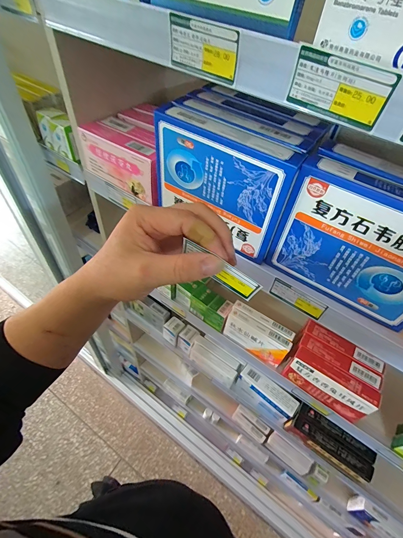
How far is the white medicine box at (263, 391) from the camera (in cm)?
66.1
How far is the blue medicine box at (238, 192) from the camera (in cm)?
34.5
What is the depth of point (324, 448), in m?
0.572
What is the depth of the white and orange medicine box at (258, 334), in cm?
50.8
